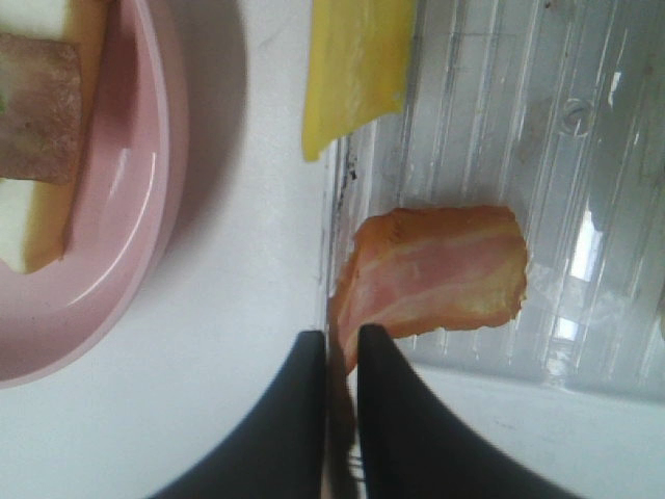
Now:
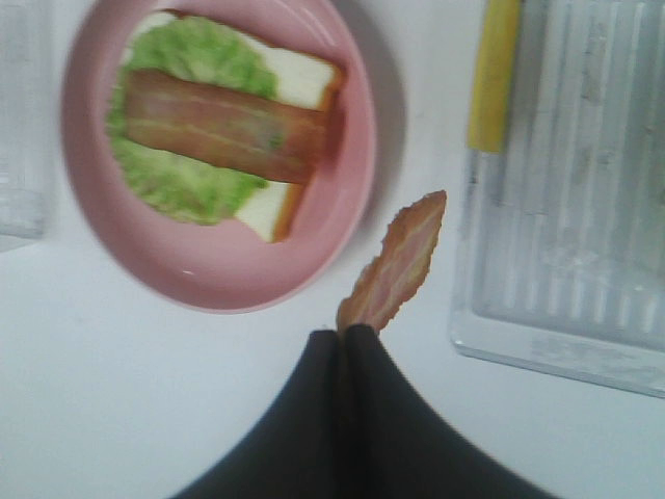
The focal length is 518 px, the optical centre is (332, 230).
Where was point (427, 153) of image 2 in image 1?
[283, 108]
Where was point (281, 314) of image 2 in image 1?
[84, 360]
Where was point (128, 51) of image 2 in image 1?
out of view
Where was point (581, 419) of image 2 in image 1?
hidden
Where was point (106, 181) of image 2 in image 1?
out of view
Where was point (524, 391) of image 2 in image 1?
hidden
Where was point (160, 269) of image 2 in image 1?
out of view
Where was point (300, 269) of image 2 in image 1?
[94, 306]
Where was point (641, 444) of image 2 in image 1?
out of view
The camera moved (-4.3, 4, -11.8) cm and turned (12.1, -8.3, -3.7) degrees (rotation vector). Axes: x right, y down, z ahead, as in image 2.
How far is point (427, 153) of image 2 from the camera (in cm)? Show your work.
Match in image 1: (283, 108)
Lens distortion: small
Without the rotation = (283, 108) rotated by (-12.1, 8.3, 3.7) degrees = (363, 219)
Shift in y = 219 - 153 = 66 px
Pixels from centre = 219 - 230 = -11 px
Depth = (focal length × move down - pixels from centre × move ahead) / shift = (518 × 4 - (-11) × (-11.8)) / 66 = (2072 - 129.8) / 66 = 1942.2 / 66 = 29.4 cm
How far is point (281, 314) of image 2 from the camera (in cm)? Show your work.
Match in image 1: (84, 360)
Lens distortion: small
Without the rotation = (84, 360) rotated by (-12.1, 8.3, 3.7) degrees = (145, 458)
Shift in y = 458 - 314 = 144 px
Pixels from centre = 458 - 230 = 228 px
Depth = (focal length × move down - pixels from centre × move ahead) / shift = (518 × 4 - 228 × (-11.8)) / 144 = (2072 - (-2690.4)) / 144 = 4762.4 / 144 = 33.1 cm
